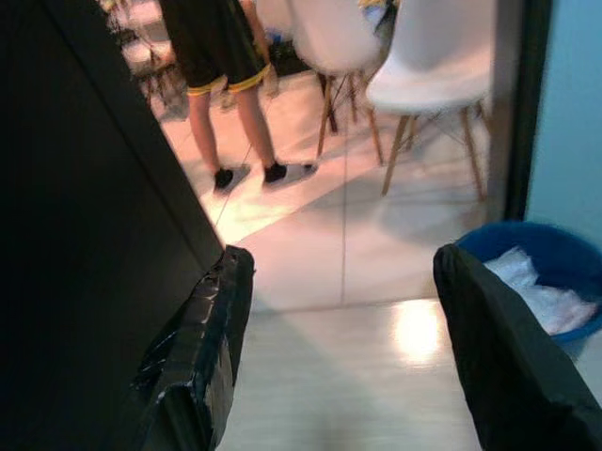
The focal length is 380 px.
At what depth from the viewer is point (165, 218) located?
2.893 ft

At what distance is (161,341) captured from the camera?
7.3 centimetres

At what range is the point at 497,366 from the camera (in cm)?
7.3

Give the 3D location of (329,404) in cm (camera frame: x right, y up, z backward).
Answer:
(6.3, -43.2, -92.0)

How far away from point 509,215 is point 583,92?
0.30 meters

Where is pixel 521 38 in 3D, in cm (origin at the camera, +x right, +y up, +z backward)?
(36.1, 31.0, -63.1)

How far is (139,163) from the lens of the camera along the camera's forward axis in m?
0.82

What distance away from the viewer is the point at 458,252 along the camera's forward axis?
9.6 centimetres

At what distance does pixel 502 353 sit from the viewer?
2.81 inches

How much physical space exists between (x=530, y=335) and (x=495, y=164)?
2.988ft

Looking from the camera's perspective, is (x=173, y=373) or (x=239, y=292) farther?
(x=239, y=292)

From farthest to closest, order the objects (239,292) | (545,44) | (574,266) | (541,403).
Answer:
(574,266) > (545,44) > (239,292) > (541,403)

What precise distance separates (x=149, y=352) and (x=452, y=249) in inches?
2.97

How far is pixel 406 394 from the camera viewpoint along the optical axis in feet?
2.89

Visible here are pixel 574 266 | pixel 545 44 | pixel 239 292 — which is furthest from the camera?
pixel 574 266

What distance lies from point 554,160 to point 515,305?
806mm

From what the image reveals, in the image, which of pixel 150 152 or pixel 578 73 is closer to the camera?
pixel 578 73

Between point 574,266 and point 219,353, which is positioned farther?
point 574,266

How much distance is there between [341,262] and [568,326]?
25.72 inches

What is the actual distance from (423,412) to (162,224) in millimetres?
718

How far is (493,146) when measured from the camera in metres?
0.88

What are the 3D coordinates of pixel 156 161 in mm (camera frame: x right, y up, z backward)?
(-337, 146, -879)

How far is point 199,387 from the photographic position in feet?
0.21
